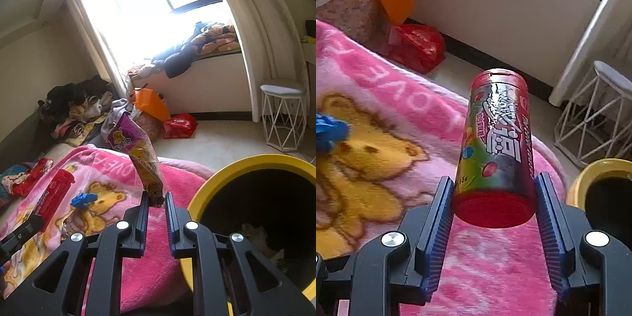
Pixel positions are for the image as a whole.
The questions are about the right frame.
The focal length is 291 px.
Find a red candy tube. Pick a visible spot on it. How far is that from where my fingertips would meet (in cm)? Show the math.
Where the fingertips would meet: pixel (490, 192), depth ≈ 13.1 cm
Red candy tube: pixel (497, 146), depth ≈ 11.9 cm
Ahead = object depth − fingertip depth = 11.9 − 13.1 = -1.2 cm
Right of the fingertips ≈ 0.3 cm
Down from the fingertips ≈ -2.2 cm
Total distance = √(ahead² + right² + down²) = √((-1.2)² + 0.3² + (-2.2)²) = 2.5 cm
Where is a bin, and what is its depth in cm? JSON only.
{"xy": [604, 170], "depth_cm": 38.0}
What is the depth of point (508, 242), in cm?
26.5
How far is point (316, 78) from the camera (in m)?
0.324
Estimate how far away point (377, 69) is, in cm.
39.3
